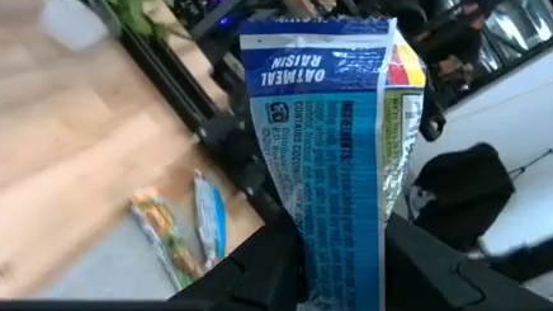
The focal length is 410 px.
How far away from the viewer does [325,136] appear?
0.257ft

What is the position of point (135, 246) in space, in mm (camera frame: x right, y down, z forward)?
(-143, 92, 424)

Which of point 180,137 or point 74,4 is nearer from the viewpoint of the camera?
point 74,4

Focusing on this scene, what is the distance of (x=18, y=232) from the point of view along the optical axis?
1.133ft

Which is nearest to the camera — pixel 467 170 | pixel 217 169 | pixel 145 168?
pixel 145 168

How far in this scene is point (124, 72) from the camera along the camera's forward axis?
0.560m

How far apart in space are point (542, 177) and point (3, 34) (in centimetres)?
418.4

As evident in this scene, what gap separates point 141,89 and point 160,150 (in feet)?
0.325

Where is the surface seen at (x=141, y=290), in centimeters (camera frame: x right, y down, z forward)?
(-12.9, 12.9, 40.2)

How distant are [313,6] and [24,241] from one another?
171.5cm

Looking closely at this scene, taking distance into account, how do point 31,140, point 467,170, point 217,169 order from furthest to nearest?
point 467,170
point 217,169
point 31,140

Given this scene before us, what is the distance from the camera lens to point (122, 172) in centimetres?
46.6

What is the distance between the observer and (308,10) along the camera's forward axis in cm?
179.1

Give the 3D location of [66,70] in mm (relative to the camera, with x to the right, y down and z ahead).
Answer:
(-239, -97, 478)

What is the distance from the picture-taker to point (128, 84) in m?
0.554

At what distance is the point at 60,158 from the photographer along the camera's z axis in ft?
1.357

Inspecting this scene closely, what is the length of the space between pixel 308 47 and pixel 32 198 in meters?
0.365

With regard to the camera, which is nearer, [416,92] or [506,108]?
[416,92]

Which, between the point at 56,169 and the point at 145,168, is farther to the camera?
the point at 145,168

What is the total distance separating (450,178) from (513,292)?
271.5cm

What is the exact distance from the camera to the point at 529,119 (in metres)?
3.588

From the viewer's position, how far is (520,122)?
3.614 meters

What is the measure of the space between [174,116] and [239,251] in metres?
0.539
